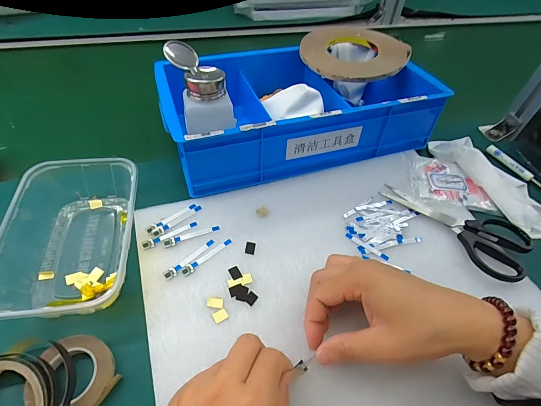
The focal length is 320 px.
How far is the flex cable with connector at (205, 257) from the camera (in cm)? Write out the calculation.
Endpoints: (182, 273), (232, 240)
Physical size ~ 6.1 cm
Size in the image = sqrt((232 - 182)**2 + (273 - 240)**2) = 60 px
Depth = focal length * physical size / size in the image = 320 * 6.1 / 60 = 32.5 cm
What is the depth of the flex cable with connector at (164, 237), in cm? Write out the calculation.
Endpoints: (142, 246), (197, 224)
Physical size ~ 6.4 cm
Size in the image = sqrt((197 - 142)**2 + (246 - 224)**2) = 59 px
Depth = focal length * physical size / size in the image = 320 * 6.4 / 59 = 34.7 cm
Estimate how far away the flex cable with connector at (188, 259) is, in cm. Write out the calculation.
Endpoints: (164, 277), (214, 242)
Physical size ~ 6.2 cm
Size in the image = sqrt((214 - 164)**2 + (277 - 242)**2) = 61 px
Depth = focal length * physical size / size in the image = 320 * 6.2 / 61 = 32.5 cm
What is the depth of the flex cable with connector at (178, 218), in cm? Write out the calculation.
Endpoints: (150, 235), (197, 205)
Physical size ~ 6.3 cm
Size in the image = sqrt((197 - 150)**2 + (235 - 205)**2) = 56 px
Depth = focal length * physical size / size in the image = 320 * 6.3 / 56 = 36.0 cm
